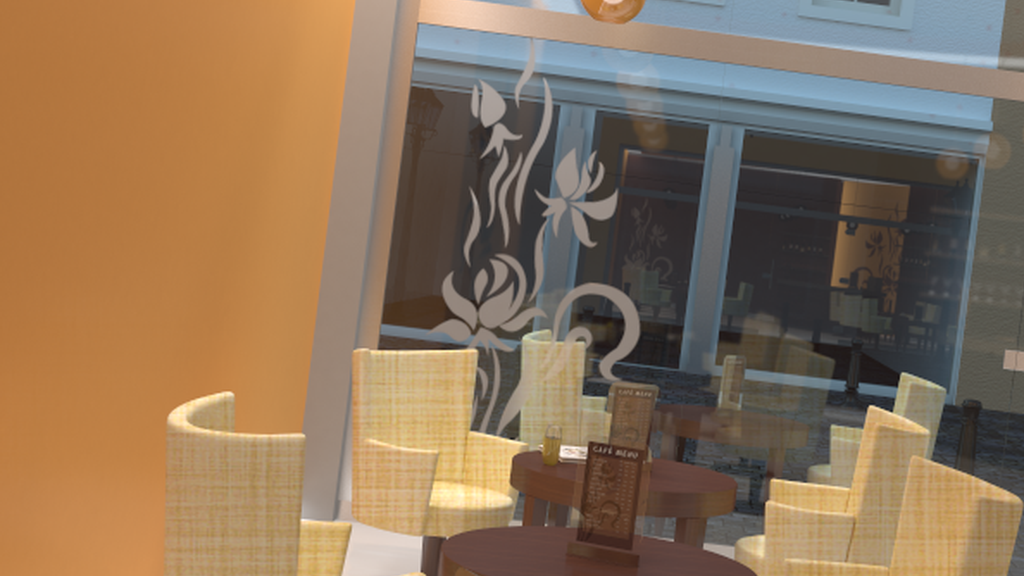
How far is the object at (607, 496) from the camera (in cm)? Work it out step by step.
Opposite edges: (617, 445), (601, 561)
Real span ~ 32.1 cm
Span in the image = sqrt((617 - 601)**2 + (561 - 445)**2) = 117 px
Focal length ~ 1530 px
Distance = focal length * real span / span in the image = 1530 * 32.1 / 117 = 419.8 cm
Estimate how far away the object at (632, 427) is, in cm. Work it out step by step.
Opposite edges: (656, 386), (648, 463)
Real span ~ 30.1 cm
Span in the image = sqrt((656 - 648)**2 + (463 - 386)**2) = 77 px
Distance = focal length * real span / span in the image = 1530 * 30.1 / 77 = 598.1 cm
